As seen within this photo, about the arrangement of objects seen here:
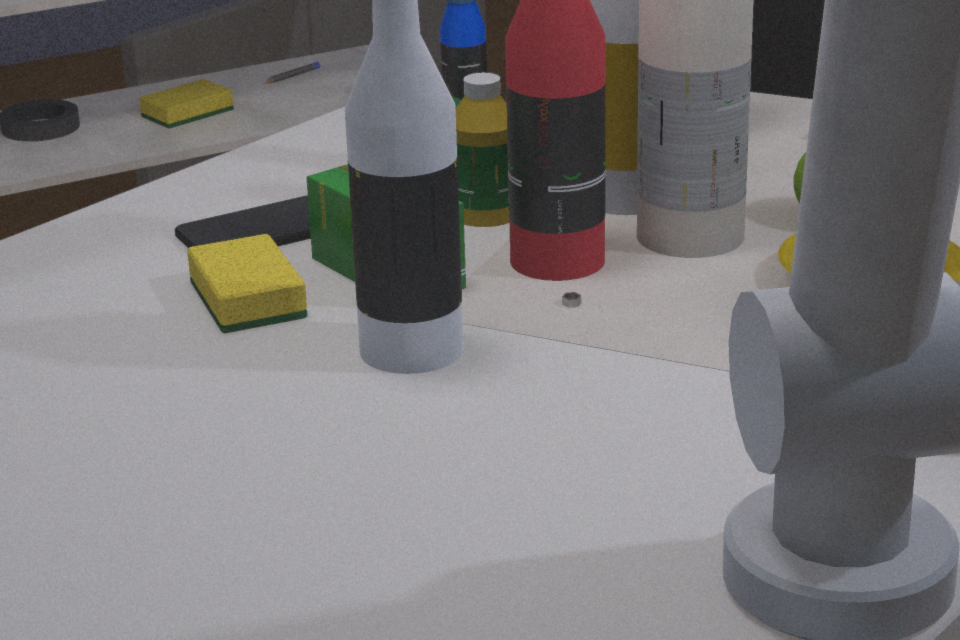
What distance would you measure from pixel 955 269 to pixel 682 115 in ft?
0.78

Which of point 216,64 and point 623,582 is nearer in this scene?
point 623,582

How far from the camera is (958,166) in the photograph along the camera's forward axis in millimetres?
921

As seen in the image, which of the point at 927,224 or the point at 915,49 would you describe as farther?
the point at 927,224

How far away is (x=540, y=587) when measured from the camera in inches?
42.80

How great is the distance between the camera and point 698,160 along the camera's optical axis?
146.2 cm

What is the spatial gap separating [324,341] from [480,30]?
48.6cm

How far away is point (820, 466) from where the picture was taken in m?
1.01

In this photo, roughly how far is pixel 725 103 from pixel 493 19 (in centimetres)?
340.5

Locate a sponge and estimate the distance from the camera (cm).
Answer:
(247, 283), 140.6 cm

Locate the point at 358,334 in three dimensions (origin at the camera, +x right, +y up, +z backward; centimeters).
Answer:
(-8.8, -1.0, -135.6)

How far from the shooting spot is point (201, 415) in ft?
4.22

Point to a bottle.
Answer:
[483, 152]

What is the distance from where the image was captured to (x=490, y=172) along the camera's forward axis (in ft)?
5.07

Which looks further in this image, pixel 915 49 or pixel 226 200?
pixel 226 200

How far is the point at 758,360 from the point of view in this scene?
100.7 centimetres

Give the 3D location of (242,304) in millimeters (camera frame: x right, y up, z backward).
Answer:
(-176, 12, -1394)

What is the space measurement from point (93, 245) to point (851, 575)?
0.77 meters

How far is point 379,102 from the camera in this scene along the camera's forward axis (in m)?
1.25
